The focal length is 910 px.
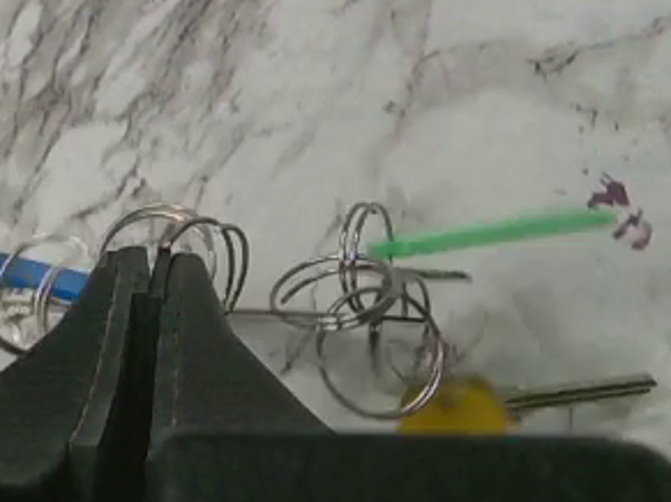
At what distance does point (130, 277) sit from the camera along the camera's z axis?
128 millimetres

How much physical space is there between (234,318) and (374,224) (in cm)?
4.7

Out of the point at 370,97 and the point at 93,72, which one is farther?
the point at 93,72

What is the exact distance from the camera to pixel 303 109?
0.282 meters

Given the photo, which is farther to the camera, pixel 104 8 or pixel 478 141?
pixel 104 8

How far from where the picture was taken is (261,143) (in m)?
0.281

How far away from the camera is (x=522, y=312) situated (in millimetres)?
230

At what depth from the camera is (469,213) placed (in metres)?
0.247

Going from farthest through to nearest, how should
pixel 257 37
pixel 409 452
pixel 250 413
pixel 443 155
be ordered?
pixel 257 37 > pixel 443 155 > pixel 250 413 > pixel 409 452

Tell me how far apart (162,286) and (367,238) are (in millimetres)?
133

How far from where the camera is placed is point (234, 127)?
288 mm

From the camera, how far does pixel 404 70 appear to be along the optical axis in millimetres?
275

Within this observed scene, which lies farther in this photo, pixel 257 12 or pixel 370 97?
pixel 257 12

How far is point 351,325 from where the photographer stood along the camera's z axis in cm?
24.3

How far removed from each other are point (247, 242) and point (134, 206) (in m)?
0.046

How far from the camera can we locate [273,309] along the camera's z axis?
25.2cm

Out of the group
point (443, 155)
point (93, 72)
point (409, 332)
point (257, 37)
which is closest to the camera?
point (409, 332)

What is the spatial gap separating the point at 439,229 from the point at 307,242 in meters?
0.037

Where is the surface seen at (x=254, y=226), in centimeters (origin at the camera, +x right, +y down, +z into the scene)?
(-2.4, -0.7, 26.8)

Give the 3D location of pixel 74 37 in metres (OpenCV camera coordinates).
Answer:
(-0.101, -0.083, 0.337)

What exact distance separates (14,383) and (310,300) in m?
0.163

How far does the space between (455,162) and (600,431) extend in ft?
0.263

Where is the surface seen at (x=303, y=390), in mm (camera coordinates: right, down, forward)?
(-9, 36, 239)
